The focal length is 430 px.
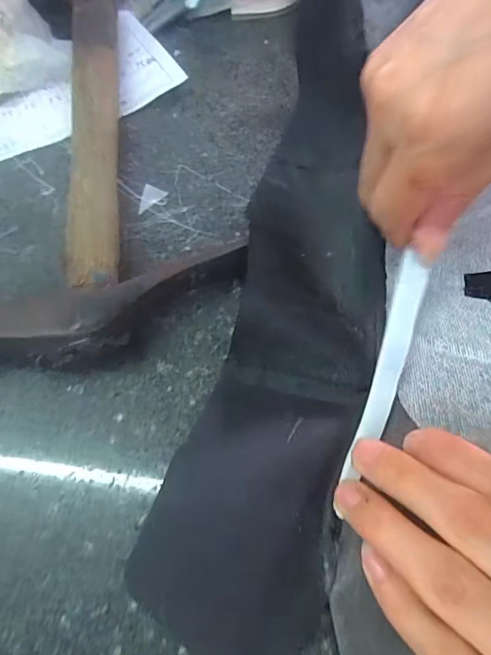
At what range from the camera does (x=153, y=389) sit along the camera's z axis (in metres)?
0.181

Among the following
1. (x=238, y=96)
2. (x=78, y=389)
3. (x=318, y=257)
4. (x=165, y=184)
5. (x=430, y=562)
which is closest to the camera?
(x=430, y=562)

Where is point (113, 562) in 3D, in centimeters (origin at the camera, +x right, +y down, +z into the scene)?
(-4.7, 8.3, 15.1)

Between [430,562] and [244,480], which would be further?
[244,480]

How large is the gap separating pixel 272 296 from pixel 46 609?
0.447 feet

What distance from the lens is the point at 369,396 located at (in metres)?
0.176

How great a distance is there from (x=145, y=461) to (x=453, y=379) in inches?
5.06

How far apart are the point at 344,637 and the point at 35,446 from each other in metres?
0.130

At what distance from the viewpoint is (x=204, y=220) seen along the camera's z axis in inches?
8.66

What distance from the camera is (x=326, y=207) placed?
0.221 metres

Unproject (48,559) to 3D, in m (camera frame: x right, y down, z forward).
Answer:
(-0.070, 0.082, 0.150)

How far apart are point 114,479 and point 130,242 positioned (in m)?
0.112

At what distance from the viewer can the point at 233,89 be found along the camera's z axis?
267 mm

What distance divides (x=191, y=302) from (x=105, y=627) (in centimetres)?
12.8

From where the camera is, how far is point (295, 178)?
231mm

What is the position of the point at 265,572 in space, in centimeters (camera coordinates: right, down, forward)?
(0.7, 8.2, 14.3)

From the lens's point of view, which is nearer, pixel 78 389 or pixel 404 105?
pixel 404 105

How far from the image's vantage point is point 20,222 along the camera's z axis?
8.49 inches

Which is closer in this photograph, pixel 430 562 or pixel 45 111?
pixel 430 562

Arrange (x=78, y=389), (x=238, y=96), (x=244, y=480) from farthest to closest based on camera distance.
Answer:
(x=238, y=96), (x=78, y=389), (x=244, y=480)

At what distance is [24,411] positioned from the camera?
0.173 metres

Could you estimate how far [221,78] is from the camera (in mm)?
271

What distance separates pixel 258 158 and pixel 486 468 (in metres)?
0.186
